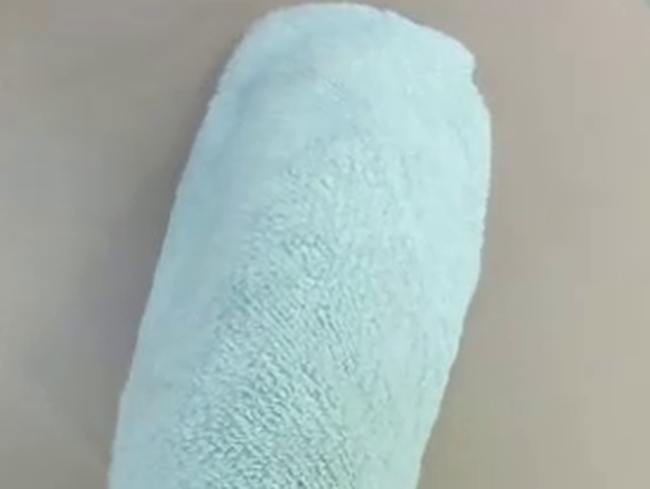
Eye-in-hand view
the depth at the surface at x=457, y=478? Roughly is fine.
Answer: 294 mm, roughly.
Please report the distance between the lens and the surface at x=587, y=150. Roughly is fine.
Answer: The surface at x=587, y=150 sits about 304 mm away.
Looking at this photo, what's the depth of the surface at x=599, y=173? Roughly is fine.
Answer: 305 mm.
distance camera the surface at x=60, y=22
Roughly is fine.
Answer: Around 268 mm.
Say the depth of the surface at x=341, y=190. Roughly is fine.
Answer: Estimated at 198 mm.
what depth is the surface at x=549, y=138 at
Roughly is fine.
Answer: The camera is 301 mm from the surface at x=549, y=138.
